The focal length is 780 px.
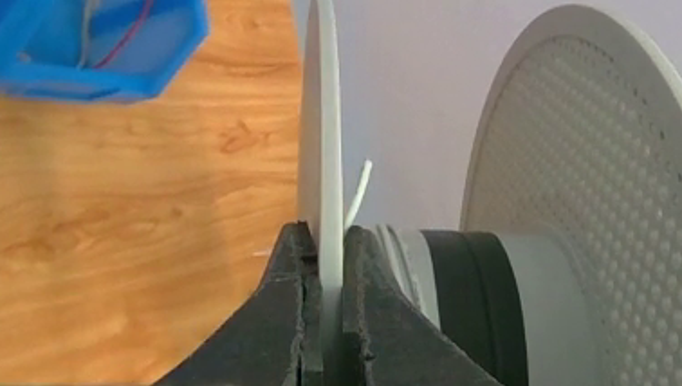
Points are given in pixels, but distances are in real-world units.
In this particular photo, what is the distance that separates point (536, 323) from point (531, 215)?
3.4 cm

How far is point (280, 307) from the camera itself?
101 millimetres

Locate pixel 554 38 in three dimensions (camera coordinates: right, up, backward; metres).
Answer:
(0.050, 0.036, -0.182)

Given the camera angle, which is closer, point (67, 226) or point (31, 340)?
point (31, 340)

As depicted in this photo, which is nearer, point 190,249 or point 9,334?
point 9,334

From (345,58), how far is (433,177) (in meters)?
0.184

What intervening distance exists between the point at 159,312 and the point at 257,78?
29.0cm

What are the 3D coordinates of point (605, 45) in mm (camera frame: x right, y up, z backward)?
(54, 30, -159)

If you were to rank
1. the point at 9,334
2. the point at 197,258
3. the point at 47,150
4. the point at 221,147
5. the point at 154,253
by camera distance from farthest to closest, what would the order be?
the point at 221,147 → the point at 197,258 → the point at 154,253 → the point at 47,150 → the point at 9,334

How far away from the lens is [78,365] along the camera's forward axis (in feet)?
1.836

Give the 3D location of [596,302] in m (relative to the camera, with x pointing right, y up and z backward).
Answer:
(0.052, -0.022, -0.159)

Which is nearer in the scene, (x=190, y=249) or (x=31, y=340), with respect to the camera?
(x=31, y=340)

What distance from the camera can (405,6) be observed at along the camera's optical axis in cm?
91.2

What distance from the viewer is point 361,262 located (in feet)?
0.396

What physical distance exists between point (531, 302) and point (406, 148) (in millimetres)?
770

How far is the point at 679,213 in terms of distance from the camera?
0.436 feet

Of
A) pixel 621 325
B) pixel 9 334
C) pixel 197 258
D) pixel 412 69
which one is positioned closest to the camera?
pixel 621 325

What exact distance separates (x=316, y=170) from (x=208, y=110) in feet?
2.045

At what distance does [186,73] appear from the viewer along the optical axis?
0.718 m

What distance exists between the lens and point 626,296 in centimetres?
14.8

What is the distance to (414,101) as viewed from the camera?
3.022ft

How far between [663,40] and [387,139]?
32.8 centimetres

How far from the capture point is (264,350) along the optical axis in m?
0.087
